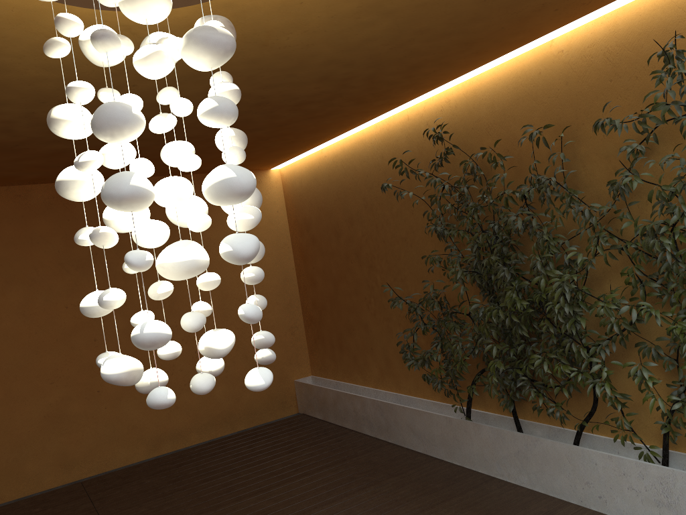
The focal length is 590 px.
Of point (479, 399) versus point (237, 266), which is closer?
point (479, 399)

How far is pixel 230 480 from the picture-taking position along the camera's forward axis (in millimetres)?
5261

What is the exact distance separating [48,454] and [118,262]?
201 cm

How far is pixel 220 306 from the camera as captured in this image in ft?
22.5

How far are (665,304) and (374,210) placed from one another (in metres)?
2.91

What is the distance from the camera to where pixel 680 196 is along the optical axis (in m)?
3.05

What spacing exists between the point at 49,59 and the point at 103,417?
4.29 meters

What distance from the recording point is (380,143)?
5.54 m

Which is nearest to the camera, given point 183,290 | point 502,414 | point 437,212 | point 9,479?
point 502,414

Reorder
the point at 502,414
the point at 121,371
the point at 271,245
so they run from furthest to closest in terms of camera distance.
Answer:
1. the point at 271,245
2. the point at 502,414
3. the point at 121,371

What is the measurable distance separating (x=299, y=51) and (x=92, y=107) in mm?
1424

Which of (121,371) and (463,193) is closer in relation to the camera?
(121,371)

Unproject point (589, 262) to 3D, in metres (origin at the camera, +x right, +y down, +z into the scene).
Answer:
(1.40, 0.03, 3.38)

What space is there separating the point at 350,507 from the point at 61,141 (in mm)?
3463

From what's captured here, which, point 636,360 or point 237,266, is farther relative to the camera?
point 237,266

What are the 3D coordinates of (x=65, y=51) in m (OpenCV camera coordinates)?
(-0.86, -0.64, 1.84)

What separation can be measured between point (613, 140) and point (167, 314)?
15.8 feet

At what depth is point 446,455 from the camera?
493 centimetres

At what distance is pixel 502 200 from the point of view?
436 centimetres

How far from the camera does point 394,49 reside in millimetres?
3539

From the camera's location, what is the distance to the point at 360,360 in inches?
250

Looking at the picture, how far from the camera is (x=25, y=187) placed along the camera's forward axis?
591 cm

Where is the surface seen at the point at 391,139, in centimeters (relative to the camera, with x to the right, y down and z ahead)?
(44, -107, 539)
